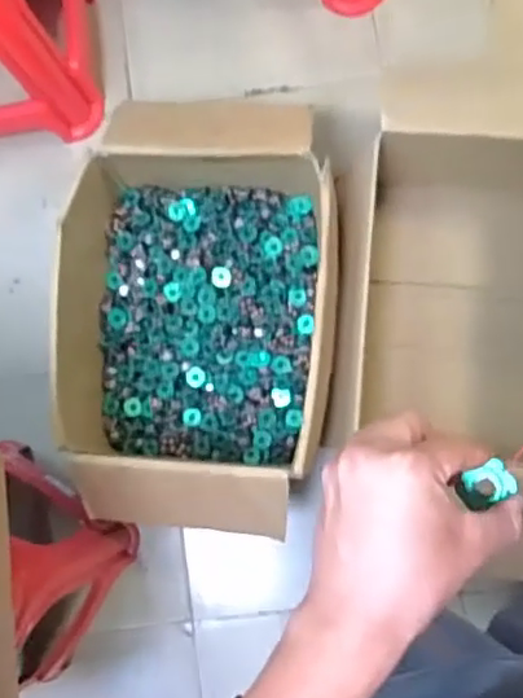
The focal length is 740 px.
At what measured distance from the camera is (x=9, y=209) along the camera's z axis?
151.3 cm

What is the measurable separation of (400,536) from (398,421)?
0.07 meters

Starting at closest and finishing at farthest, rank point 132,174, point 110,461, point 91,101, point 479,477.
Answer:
point 479,477, point 110,461, point 132,174, point 91,101

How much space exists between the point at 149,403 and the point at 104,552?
271mm

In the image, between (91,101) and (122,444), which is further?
(91,101)

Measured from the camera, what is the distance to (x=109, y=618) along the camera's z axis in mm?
1414

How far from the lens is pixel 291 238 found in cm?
129.3

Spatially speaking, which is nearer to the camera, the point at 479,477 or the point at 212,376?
the point at 479,477

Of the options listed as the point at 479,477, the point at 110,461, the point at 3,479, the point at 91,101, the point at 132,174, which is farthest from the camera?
the point at 91,101

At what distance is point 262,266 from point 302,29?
0.55 m

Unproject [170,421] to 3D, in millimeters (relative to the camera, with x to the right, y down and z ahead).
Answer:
(-166, 132, 1329)

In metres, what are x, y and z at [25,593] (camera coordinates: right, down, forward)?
(-0.325, 0.336, 1.001)

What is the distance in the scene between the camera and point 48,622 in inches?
55.88

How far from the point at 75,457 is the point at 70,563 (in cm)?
17.1

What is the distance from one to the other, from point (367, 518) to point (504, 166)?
3.383 feet

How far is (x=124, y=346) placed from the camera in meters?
1.32

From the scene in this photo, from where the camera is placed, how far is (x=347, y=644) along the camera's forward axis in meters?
0.35

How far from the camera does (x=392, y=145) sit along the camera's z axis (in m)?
1.22

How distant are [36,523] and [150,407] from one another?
1.060 feet

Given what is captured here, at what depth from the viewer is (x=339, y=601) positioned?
14.20 inches

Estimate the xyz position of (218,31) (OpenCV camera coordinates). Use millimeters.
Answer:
(-91, -646, 1515)

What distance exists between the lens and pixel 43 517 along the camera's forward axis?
1.40 metres

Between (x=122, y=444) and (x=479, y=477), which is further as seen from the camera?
(x=122, y=444)
